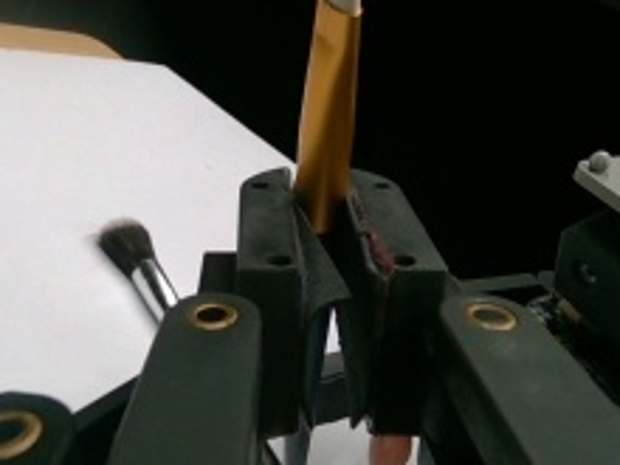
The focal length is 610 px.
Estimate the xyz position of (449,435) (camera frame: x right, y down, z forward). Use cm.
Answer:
(1.6, 2.4, 7.5)

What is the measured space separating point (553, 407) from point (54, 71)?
0.48m

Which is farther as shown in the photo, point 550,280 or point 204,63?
point 204,63

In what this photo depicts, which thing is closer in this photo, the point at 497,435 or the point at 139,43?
the point at 497,435

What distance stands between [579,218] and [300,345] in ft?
3.49

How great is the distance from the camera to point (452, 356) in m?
0.07

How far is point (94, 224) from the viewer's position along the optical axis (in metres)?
0.32

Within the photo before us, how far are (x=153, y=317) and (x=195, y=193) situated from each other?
0.475ft

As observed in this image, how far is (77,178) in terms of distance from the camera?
0.35 metres

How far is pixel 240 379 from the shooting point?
61mm

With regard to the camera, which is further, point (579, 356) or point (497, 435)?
point (579, 356)

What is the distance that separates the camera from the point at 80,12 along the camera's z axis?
1.40 m

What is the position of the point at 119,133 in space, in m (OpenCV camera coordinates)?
(-0.139, -0.072, 0.432)

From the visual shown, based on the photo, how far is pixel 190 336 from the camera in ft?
0.22

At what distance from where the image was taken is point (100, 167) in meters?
0.38

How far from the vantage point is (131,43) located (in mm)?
1528

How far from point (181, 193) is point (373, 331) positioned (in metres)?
0.34

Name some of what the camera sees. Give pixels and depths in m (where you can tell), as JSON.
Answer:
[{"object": "black-bristled brush", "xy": [133, 257], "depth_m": 0.296}, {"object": "thin makeup brush", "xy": [331, 66]}]
